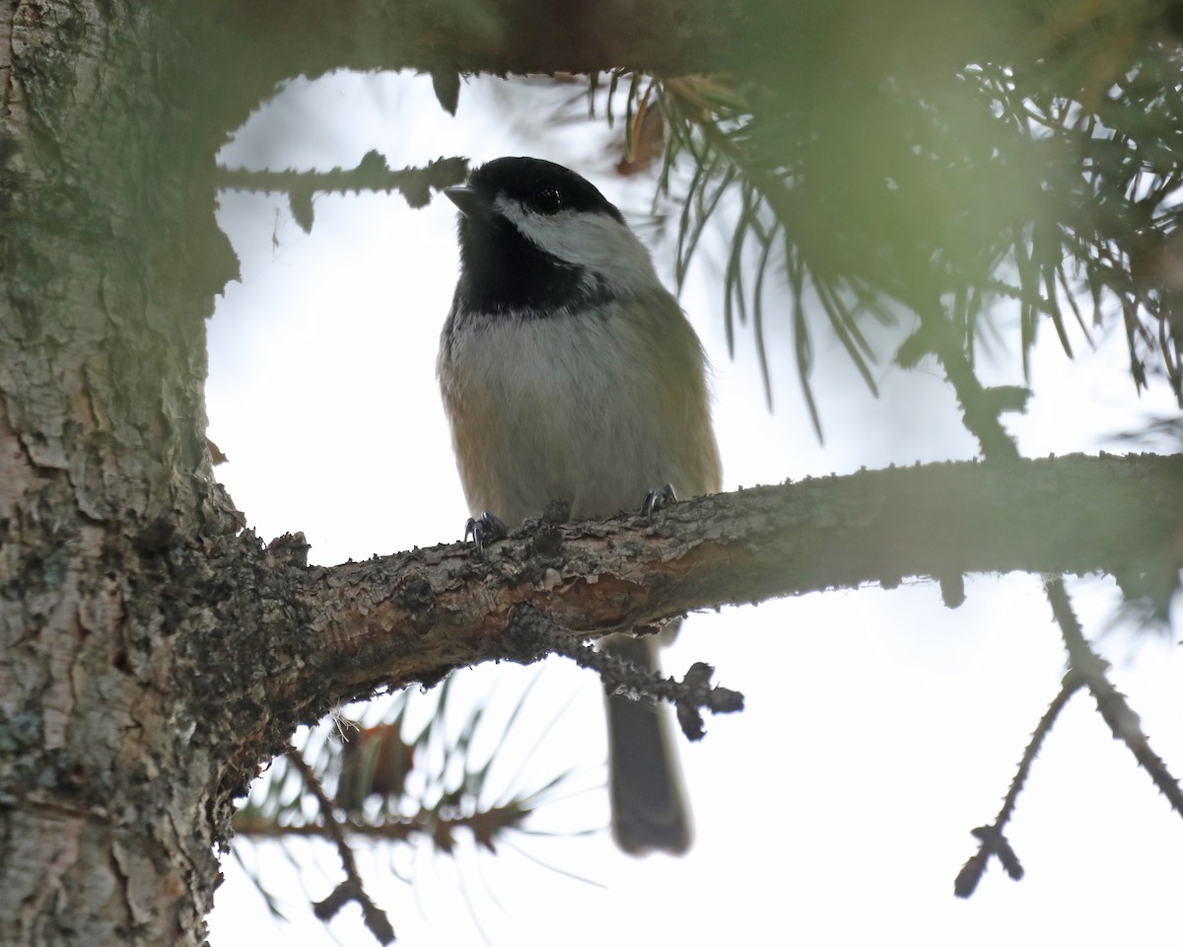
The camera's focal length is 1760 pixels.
Tell me the distance from the viewpoint to the black-capped chickadee.

Roughly 0.300 m

Tell me the distance from the viewpoint to the spot at (852, 65).

Roughly 0.208 m

Tell me the distance from the viewpoint to the spot at (106, 792).

Roughly 0.194 m

Tell me the distance from the viewpoint to the spot at (1072, 552).

Roughly 0.220 m

